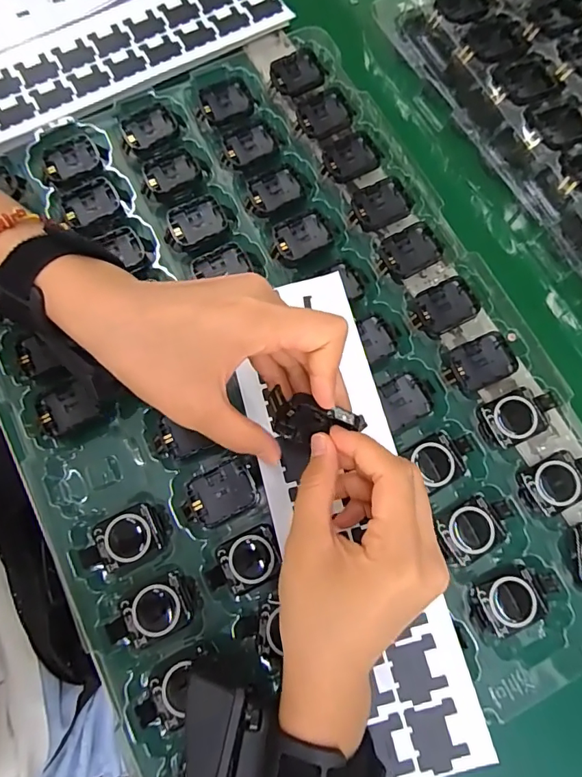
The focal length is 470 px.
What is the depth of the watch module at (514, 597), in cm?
28.5
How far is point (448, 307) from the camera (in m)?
0.326
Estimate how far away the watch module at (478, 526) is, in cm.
29.6
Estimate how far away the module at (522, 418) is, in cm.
31.2
